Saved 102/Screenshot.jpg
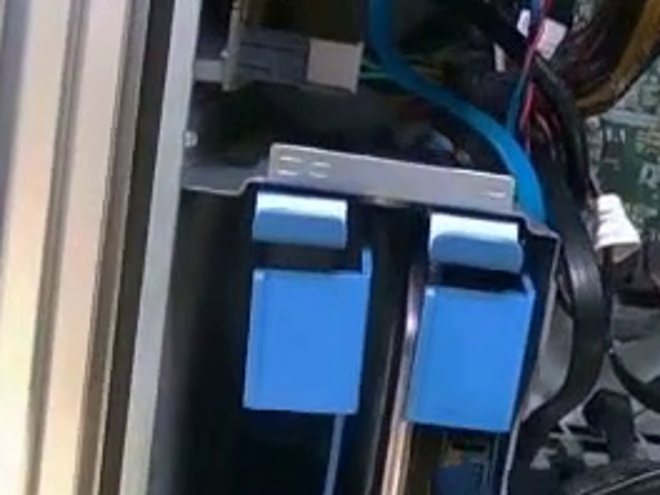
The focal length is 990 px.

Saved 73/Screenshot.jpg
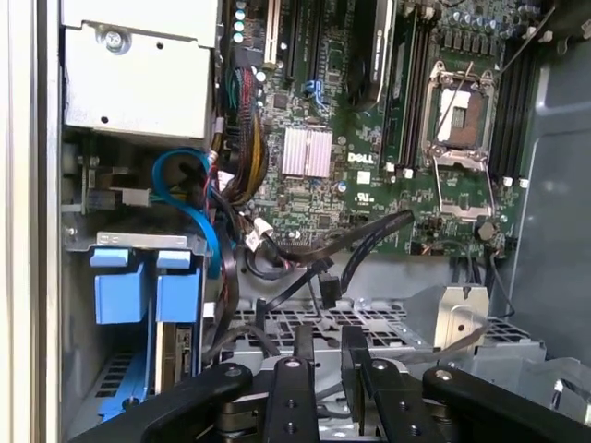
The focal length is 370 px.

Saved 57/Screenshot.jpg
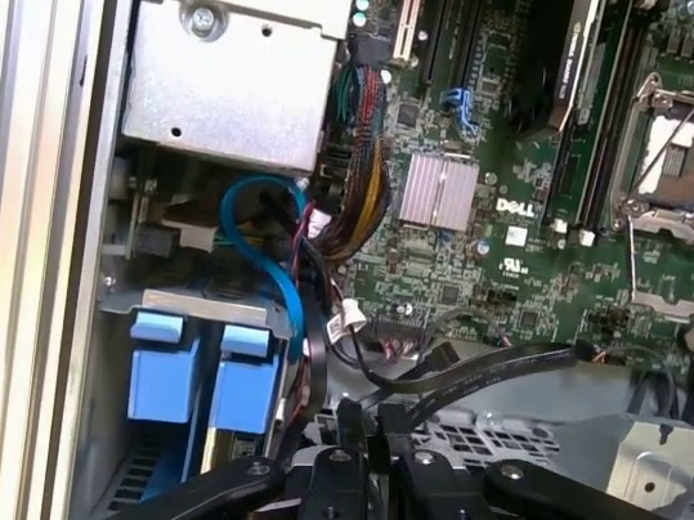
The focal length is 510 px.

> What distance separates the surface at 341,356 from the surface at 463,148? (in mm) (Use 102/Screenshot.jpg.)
71 millimetres
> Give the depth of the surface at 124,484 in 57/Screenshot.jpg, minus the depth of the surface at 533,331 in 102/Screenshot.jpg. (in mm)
68 millimetres
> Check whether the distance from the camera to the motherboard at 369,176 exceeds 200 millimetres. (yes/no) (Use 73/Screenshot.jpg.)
Yes
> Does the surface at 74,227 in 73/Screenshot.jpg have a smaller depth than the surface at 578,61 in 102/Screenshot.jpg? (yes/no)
Yes
